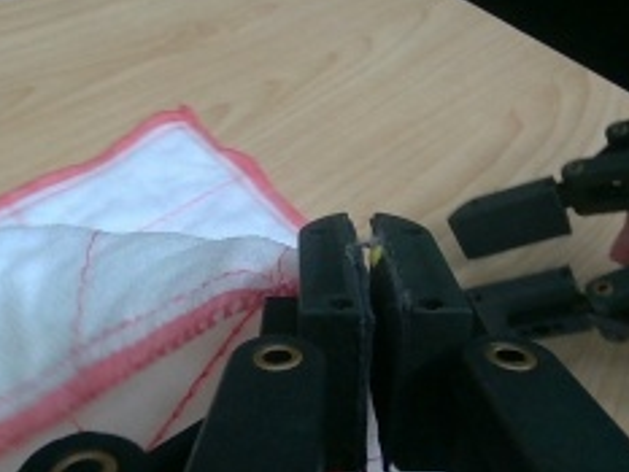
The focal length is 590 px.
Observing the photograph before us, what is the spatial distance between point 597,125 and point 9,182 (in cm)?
31.2

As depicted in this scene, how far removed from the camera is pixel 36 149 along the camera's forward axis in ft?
0.812

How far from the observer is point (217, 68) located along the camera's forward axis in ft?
1.013

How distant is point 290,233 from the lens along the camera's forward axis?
243 mm

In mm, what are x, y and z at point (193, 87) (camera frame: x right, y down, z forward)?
(-61, -75, 295)

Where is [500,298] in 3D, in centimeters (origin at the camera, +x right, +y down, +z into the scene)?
(5.7, 1.9, 18.0)

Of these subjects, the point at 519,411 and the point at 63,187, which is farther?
the point at 63,187

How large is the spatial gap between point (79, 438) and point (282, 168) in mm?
213

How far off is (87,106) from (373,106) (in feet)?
0.471

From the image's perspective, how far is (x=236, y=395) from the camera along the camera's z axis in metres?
0.065

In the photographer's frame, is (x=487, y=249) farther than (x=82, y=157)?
No

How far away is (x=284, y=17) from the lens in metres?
0.356

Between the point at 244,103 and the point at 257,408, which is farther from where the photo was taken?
the point at 244,103

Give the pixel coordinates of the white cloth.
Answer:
(22, 287)

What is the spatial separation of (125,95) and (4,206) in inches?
3.44

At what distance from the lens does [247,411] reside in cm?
6.3

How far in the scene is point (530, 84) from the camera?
1.174ft

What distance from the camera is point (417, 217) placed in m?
0.264
